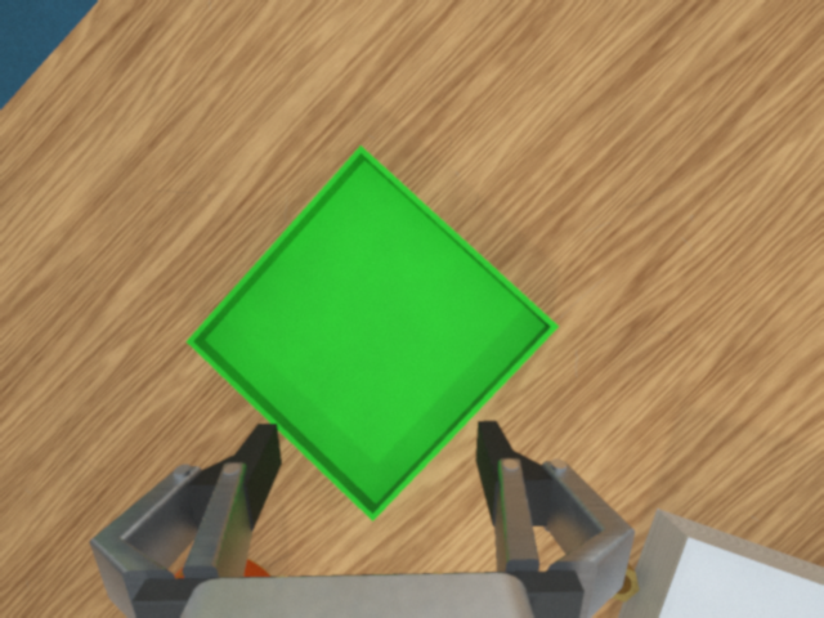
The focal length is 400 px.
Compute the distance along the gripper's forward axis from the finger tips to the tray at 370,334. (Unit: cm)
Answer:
It's 10 cm.
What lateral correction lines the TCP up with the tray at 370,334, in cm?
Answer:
1 cm left, roughly.
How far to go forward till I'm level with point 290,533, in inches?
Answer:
Approximately 3 in.
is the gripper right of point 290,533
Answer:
yep
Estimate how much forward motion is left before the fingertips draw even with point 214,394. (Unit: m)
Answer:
0.10 m forward.
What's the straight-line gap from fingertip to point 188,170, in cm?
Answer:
It measures 22 cm.
